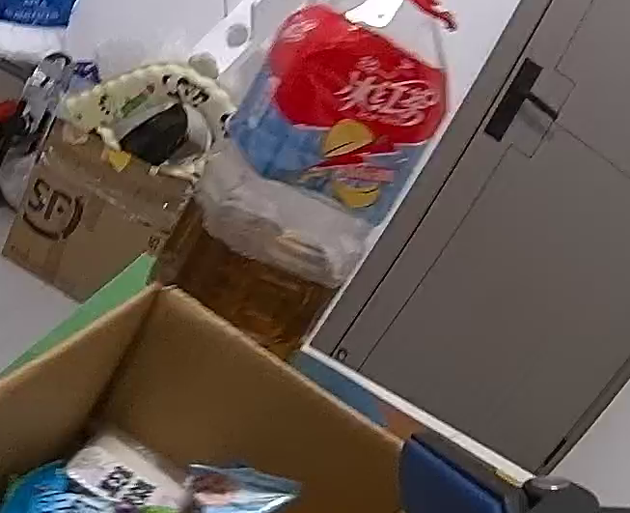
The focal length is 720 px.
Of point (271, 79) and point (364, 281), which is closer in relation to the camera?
point (271, 79)

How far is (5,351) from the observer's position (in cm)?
147.1

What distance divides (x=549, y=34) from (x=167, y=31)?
1027 mm

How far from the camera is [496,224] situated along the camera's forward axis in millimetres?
1927

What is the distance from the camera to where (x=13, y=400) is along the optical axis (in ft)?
0.676

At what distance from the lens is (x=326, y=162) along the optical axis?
410mm

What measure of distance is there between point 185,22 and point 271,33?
0.880ft

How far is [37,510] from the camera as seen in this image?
0.217 meters

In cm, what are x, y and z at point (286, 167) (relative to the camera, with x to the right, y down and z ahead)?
(-1.6, -5.0, 40.6)

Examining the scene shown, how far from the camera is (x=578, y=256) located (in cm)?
192.5

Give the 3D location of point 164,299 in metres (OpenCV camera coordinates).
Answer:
(-0.065, 0.018, 0.306)

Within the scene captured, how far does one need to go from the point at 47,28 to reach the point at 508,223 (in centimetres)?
137.3

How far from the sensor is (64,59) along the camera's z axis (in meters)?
1.721

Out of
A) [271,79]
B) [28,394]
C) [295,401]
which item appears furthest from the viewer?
[271,79]

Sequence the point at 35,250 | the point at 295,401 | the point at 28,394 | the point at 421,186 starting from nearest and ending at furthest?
the point at 28,394 → the point at 295,401 → the point at 35,250 → the point at 421,186

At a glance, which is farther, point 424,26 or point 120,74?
point 120,74

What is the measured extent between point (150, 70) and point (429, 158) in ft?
2.556

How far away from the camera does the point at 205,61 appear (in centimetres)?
151.7

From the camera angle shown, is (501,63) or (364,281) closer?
(501,63)

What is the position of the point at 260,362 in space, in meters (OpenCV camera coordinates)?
(-0.023, 0.045, 0.303)

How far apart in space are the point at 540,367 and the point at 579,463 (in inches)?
12.48

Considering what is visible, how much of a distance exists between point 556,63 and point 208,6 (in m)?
0.936

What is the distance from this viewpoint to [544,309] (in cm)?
197.8
